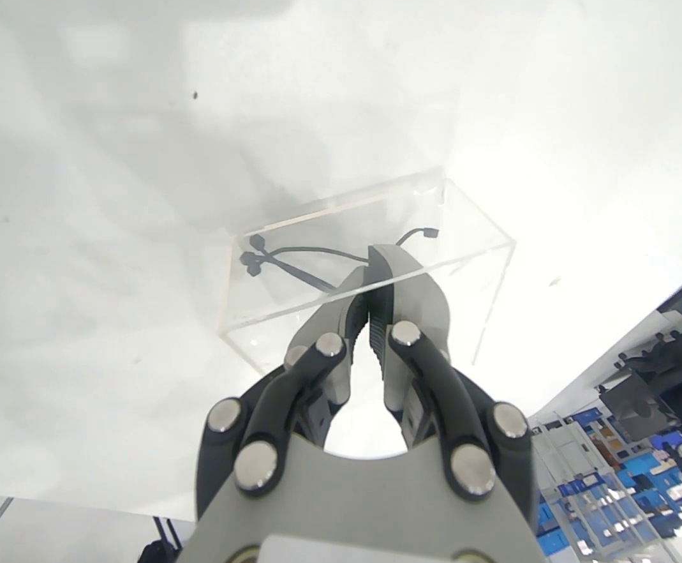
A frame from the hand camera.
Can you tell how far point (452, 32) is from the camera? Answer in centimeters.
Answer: About 7.6 cm.
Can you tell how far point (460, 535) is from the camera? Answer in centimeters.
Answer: About 5.1 cm.
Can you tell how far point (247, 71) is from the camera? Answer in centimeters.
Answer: About 7.5 cm.
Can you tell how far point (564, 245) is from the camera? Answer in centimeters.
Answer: About 16.3 cm.
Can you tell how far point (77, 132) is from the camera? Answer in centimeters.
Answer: About 7.9 cm.
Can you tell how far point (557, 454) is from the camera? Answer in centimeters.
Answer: About 396.6 cm.
